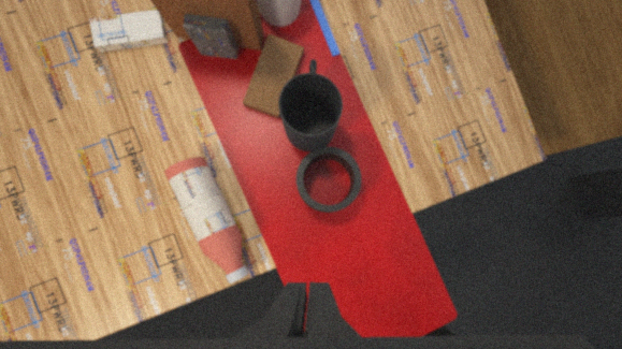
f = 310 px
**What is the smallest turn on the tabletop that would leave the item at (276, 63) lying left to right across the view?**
70°

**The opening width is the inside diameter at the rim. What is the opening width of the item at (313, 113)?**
3.1 inches

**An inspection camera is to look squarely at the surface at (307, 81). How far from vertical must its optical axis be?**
90°

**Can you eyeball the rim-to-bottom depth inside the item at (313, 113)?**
4.1 inches

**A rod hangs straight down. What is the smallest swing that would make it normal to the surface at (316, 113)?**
1°

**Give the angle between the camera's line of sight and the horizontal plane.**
82°

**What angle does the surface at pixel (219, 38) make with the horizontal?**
90°

